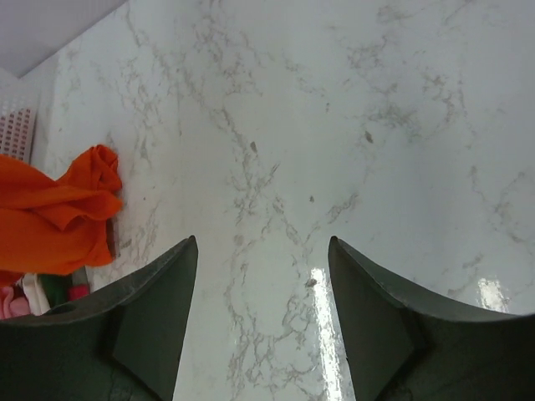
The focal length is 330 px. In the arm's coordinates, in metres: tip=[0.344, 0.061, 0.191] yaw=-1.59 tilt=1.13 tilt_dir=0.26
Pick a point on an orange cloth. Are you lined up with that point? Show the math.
Orange cloth: at (53, 220)
Where the gripper would land if lowered vertically: (360, 255)
Error right in the picture: about -0.356 m
Error up in the picture: about 0.048 m
Picture right, in the arm's axes = (cos(yaw), sin(yaw)) = (cos(-1.59), sin(-1.59)) = (-0.019, -1.000)
Picture up, in the arm's axes = (-sin(yaw), cos(yaw)) = (1.000, -0.019)
Move = error right * picture right + error up * picture up = -0.356 * (-0.019, -1.000) + 0.048 * (1.000, -0.019) = (0.055, 0.355) m
Target = tip + move = (0.344, 0.061) + (0.055, 0.355) = (0.399, 0.416) m
Length of the move = sqrt(0.055^2 + 0.355^2) = 0.359 m
Lined up (within 0.02 m)? 0.359 >= 0.02, so no
